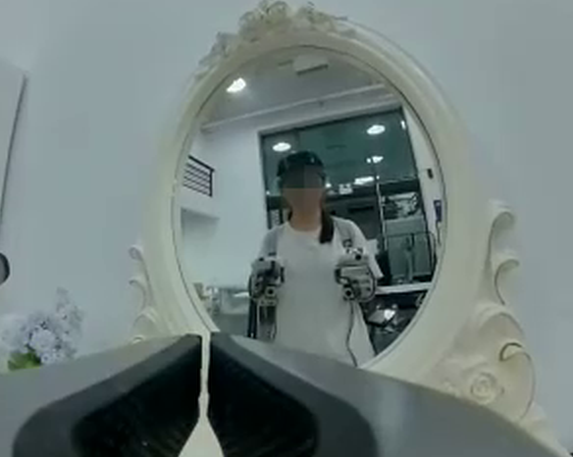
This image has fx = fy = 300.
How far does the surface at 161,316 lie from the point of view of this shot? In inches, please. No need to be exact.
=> In camera coordinates, the surface at 161,316 has a depth of 19 inches.
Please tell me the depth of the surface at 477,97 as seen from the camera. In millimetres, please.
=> The depth of the surface at 477,97 is 405 millimetres.
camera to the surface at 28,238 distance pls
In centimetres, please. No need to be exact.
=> Along the camera's viewing axis, the surface at 28,238 is 65 centimetres out.
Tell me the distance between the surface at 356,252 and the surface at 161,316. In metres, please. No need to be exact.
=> The estimated distance from the surface at 161,316 to the surface at 356,252 is 0.34 metres.
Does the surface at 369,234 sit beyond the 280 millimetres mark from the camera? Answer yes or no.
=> yes
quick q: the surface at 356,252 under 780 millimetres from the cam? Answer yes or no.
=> yes
